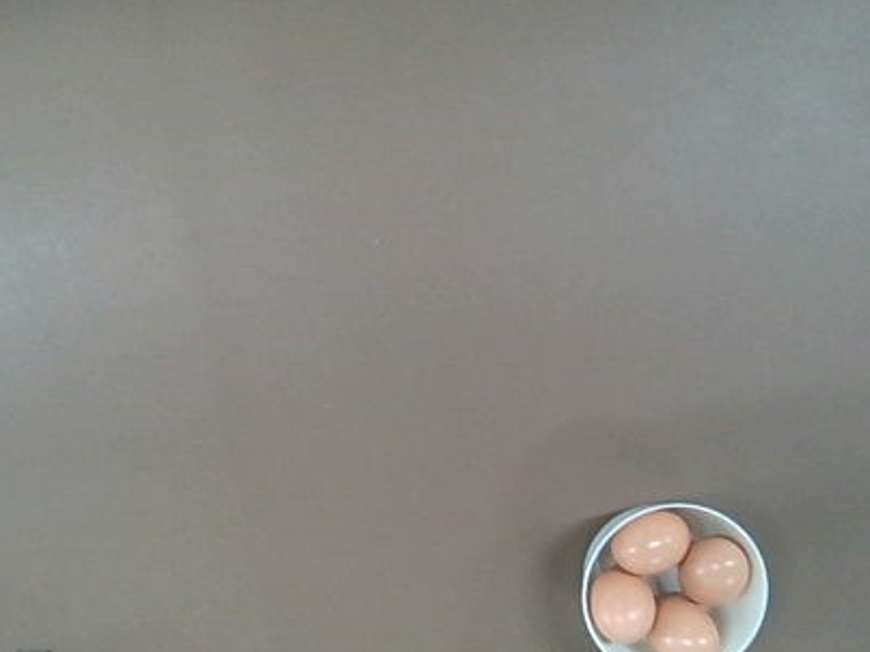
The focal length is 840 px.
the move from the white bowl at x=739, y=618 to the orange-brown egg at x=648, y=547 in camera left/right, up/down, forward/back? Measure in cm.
left 6.5 cm / up 5.0 cm / back 1.4 cm
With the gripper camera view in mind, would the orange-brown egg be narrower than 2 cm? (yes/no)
no
